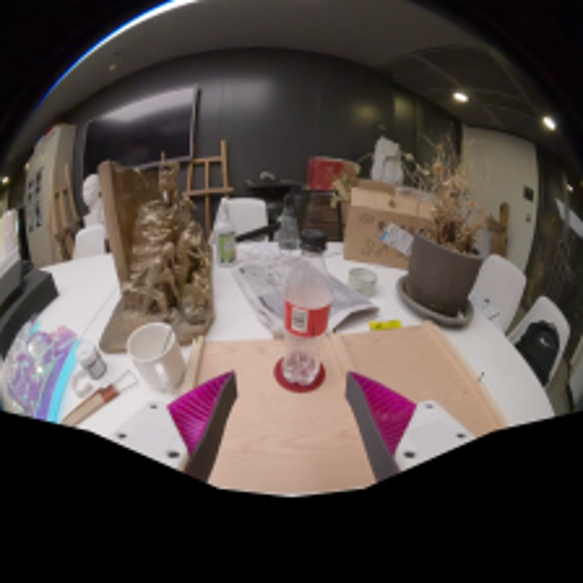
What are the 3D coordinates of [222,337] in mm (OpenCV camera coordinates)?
(-146, 97, 450)

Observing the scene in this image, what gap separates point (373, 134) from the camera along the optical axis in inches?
80.06

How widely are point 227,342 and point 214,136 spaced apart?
2.19m

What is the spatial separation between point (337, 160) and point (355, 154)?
537 mm

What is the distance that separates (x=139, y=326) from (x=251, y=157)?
2084 mm

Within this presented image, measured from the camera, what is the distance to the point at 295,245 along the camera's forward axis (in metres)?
0.88

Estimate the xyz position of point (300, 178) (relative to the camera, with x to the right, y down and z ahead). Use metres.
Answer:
(0.079, -1.158, 2.155)

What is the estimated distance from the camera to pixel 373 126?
1.99 metres

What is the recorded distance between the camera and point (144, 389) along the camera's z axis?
0.31 metres

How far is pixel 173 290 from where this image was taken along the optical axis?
0.43 m

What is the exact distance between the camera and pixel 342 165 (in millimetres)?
1808

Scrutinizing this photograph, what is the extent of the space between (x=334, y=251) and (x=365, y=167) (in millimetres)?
1902

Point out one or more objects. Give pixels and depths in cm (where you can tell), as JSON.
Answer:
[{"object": "potted plant", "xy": [443, 269], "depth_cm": 45.6}, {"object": "round red coaster", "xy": [300, 389], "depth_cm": 34.4}, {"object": "white mug", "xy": [154, 352]}, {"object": "light wooden board", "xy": [287, 438], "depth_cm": 26.9}, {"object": "clear plastic water bottle", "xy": [308, 303]}, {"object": "tall brown sculpture", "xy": [162, 256], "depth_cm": 39.1}]

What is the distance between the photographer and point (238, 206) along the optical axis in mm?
1592

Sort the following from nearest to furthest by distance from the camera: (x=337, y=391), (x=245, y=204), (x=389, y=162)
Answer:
(x=337, y=391) → (x=245, y=204) → (x=389, y=162)

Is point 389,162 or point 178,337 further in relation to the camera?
point 389,162

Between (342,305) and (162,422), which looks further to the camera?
(342,305)

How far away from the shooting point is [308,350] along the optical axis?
294 millimetres
